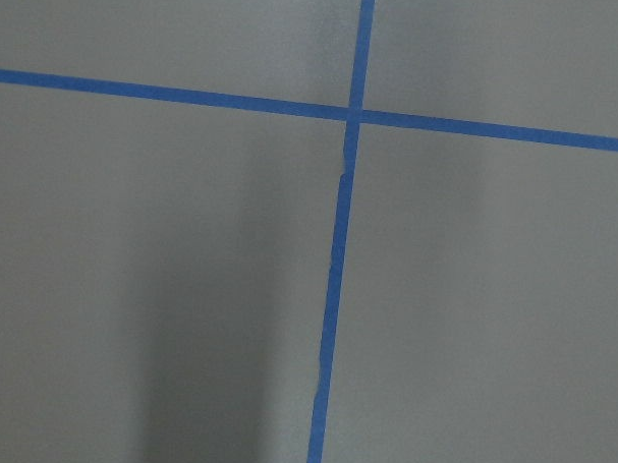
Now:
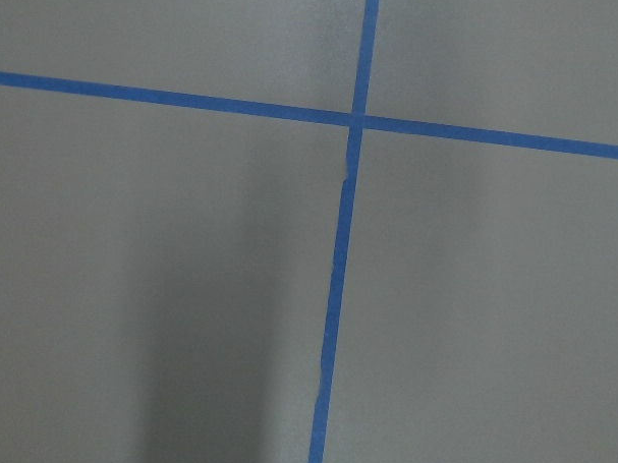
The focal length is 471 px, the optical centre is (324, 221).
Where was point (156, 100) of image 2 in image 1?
[151, 95]
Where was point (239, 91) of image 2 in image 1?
[235, 86]
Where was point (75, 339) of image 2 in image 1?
[73, 336]
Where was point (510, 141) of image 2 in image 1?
[508, 135]
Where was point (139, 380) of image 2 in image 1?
[138, 377]
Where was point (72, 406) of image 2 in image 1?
[71, 404]
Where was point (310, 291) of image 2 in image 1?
[308, 287]
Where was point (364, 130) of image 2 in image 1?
[362, 125]
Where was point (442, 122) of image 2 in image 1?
[440, 116]
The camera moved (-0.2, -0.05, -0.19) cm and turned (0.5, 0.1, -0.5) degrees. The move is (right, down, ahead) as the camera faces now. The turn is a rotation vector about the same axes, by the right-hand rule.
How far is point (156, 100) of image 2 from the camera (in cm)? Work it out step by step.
Match in image 1: (151, 95)
Lens distortion: small
Corrected for the turn = (151, 95) rotated by (-0.5, -0.1, 0.5) degrees = (152, 98)
Parallax in x = 152 − 156 = -4 px, too small to triangulate
Depth by eye ≈ 35.0 cm
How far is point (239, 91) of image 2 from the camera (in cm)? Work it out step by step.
Match in image 1: (235, 86)
Lens distortion: small
Corrected for the turn = (235, 86) rotated by (-0.5, -0.1, 0.5) degrees = (236, 90)
Parallax in x = 236 − 239 = -3 px, too small to triangulate
Depth by eye ≈ 35.1 cm
